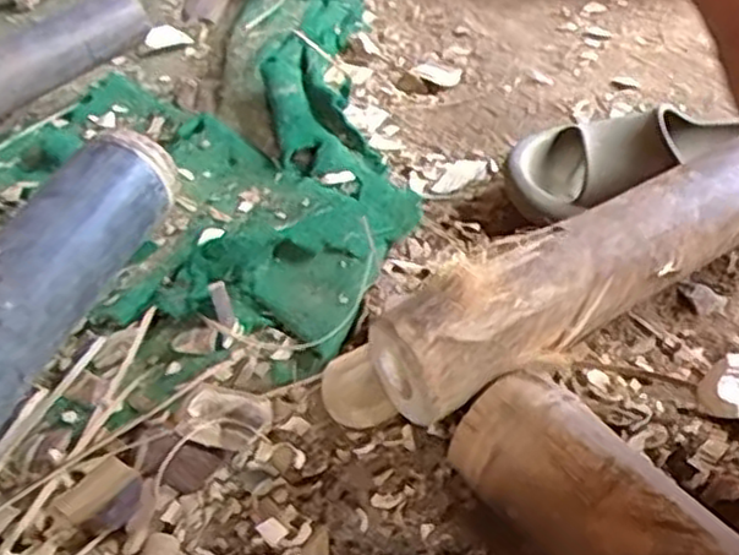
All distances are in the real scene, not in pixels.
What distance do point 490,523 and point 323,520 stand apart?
84mm

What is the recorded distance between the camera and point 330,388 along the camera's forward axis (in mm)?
487

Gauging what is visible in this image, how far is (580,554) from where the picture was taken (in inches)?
15.62

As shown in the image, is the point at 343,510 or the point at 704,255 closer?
the point at 343,510

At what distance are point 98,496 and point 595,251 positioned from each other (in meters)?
0.291

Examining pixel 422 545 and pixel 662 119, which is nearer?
pixel 422 545

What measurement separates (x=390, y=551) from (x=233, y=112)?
43.9cm

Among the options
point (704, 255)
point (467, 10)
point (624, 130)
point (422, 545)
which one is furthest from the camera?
point (467, 10)

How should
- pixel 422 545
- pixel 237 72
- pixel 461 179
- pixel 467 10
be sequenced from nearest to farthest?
1. pixel 422 545
2. pixel 461 179
3. pixel 237 72
4. pixel 467 10

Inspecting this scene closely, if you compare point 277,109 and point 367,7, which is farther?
point 367,7

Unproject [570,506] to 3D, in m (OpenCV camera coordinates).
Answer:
(0.096, 0.109, 0.402)

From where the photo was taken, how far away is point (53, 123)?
0.757 m

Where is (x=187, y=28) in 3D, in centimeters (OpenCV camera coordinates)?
(-18.8, -25.7, 90.6)

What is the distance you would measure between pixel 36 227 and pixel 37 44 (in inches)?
9.23

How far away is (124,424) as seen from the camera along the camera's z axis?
0.477m

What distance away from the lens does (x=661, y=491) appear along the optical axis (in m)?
0.393

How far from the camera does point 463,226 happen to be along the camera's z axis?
604 millimetres

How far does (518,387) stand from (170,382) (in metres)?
0.204

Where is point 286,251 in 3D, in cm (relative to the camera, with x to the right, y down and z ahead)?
(-5.4, -1.7, 56.9)

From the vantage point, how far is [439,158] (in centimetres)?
69.5

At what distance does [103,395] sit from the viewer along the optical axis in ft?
1.618

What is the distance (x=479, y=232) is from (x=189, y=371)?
0.221 metres

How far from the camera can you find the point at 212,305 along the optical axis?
0.537 meters
